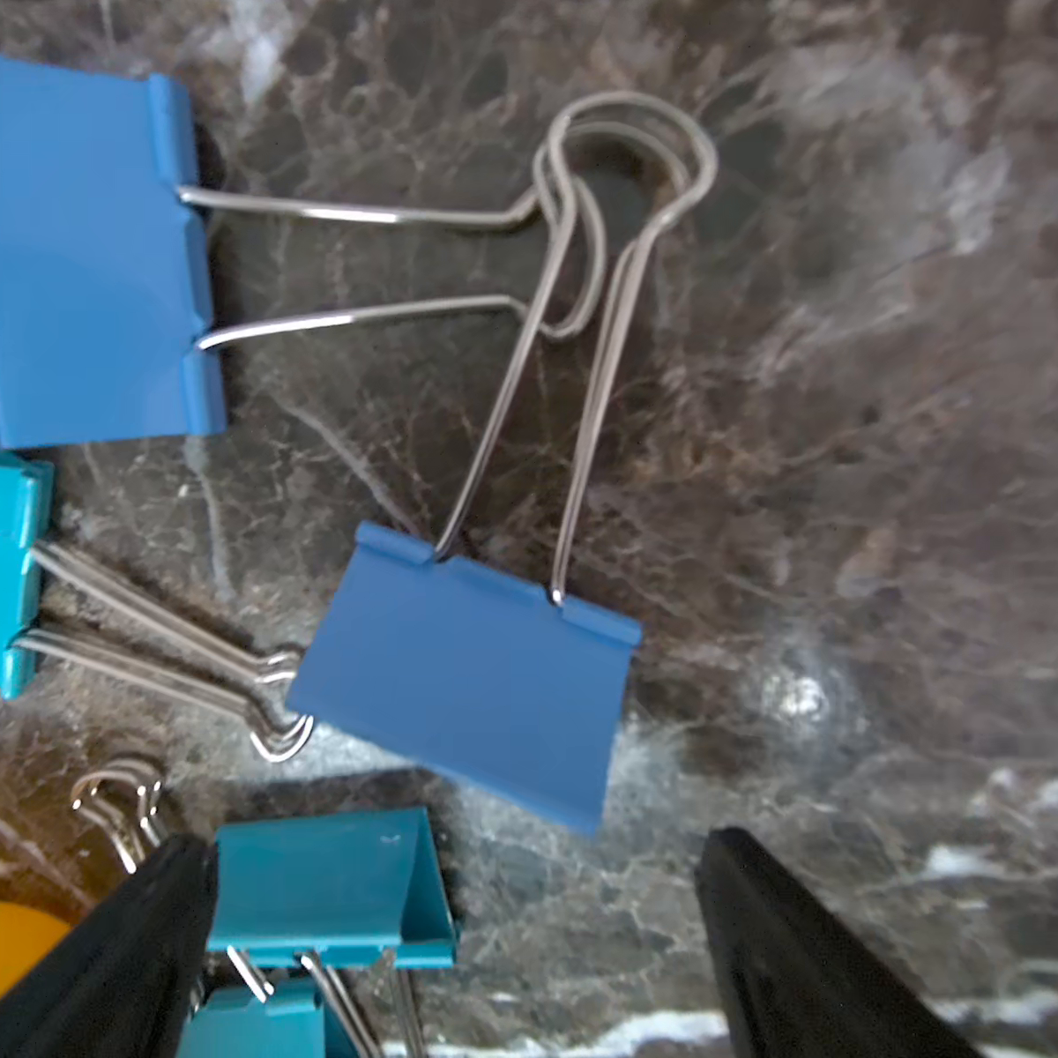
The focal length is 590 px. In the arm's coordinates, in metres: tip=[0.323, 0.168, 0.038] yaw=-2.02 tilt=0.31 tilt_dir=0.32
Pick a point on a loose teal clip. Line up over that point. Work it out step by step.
Loose teal clip: pixel (331, 882)
Going straight down, the gripper lands at: (479, 768)
Gap right in the picture ≈ -0.027 m
Gap up in the picture ≈ -0.018 m
Picture right, in the arm's axes = (cos(yaw), sin(yaw)) = (cos(-2.02), sin(-2.02)) = (-0.434, -0.901)
Picture up, in the arm's axes = (-sin(yaw), cos(yaw)) = (0.901, -0.434)
Move = gap right * picture right + gap up * picture up = -0.027 * (-0.434, -0.901) + (-0.018) * (0.901, -0.434) = (-0.005, 0.032) m
Target = tip + move = (0.323, 0.168) + (-0.005, 0.032) = (0.318, 0.200) m
Distance to move = sqrt((-0.005)^2 + 0.032^2) = 0.032 m
Lined up before moving (within 0.02 m)? 0.032 >= 0.02, so no
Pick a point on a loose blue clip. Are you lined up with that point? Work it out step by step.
Loose blue clip: pixel (470, 677)
Going straight down, the gripper lands at: (479, 768)
Gap right in the picture ≈ 0.002 m
Gap up in the picture ≈ 0.029 m
Picture right, in the arm's axes = (cos(yaw), sin(yaw)) = (cos(-2.02), sin(-2.02)) = (-0.434, -0.901)
Picture up, in the arm's axes = (-sin(yaw), cos(yaw)) = (0.901, -0.434)
Move = gap right * picture right + gap up * picture up = 0.002 * (-0.434, -0.901) + 0.029 * (0.901, -0.434) = (0.025, -0.014) m
Target = tip + move = (0.323, 0.168) + (0.025, -0.014) = (0.348, 0.154) m
Distance to move = sqrt(0.025^2 + (-0.014)^2) = 0.029 m
Lined up (within 0.02 m)? 0.029 >= 0.02, so no
